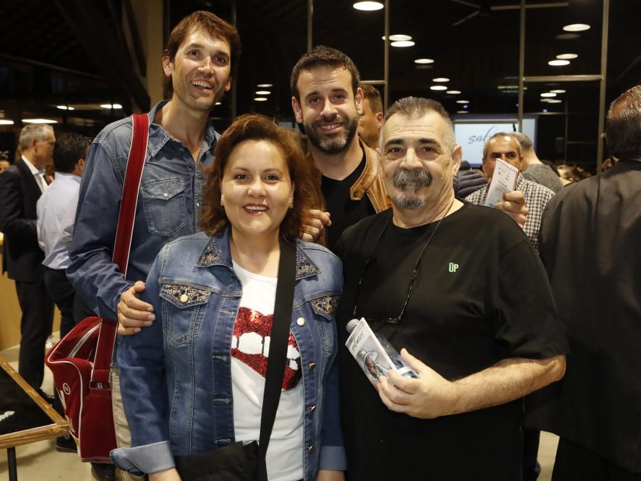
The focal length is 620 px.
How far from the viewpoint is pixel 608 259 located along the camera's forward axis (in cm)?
195

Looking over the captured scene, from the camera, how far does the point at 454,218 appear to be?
165 cm

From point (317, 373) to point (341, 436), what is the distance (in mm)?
219

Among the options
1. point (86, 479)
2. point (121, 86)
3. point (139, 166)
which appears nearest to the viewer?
point (139, 166)

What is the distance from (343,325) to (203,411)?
43 cm

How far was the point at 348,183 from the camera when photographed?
2300 millimetres

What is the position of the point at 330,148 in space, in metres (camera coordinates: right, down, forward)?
(0.04, -0.33, 2.28)

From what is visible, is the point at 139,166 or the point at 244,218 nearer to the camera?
the point at 244,218

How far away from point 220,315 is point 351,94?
1.14 metres

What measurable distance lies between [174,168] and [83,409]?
2.68 ft

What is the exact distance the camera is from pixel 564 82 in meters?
8.81

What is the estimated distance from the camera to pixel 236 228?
1.64m

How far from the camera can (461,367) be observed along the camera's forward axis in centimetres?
153

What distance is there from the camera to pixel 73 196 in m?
4.03

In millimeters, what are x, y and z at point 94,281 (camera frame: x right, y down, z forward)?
(-683, 122, 1888)

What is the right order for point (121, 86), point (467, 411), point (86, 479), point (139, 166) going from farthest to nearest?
point (121, 86)
point (86, 479)
point (139, 166)
point (467, 411)

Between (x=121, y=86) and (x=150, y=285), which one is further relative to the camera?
(x=121, y=86)

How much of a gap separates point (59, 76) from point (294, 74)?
8.99m

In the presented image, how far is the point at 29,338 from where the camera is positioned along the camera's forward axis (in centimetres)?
435

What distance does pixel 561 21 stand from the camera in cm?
878

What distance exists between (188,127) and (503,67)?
7.99 meters

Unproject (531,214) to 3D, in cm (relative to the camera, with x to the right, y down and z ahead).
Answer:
(123, -15, 362)

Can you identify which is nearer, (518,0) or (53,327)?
(53,327)
